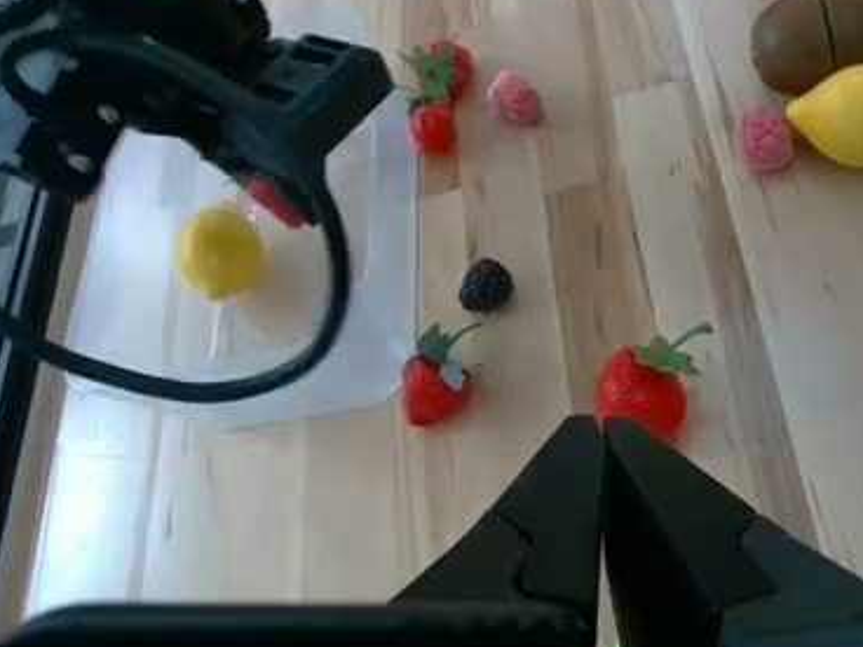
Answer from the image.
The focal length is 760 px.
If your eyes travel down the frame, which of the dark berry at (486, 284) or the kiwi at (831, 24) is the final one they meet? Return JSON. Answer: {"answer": "the dark berry"}
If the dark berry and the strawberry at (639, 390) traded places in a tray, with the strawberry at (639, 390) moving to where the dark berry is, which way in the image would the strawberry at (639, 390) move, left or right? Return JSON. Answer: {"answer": "left"}
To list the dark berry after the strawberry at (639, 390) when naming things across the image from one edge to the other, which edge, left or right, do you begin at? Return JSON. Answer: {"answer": "right"}
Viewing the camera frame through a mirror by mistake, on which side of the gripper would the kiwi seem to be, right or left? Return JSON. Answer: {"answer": "left"}
